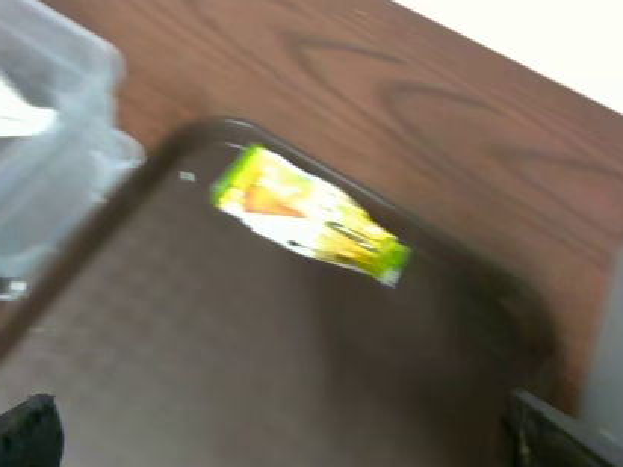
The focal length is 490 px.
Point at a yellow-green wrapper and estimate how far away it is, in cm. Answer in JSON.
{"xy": [285, 203], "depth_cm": 33.1}
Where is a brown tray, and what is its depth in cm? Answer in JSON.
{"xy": [278, 389], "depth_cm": 29.7}
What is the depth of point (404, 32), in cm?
43.6
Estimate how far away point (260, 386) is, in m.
0.296
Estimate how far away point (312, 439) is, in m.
0.287
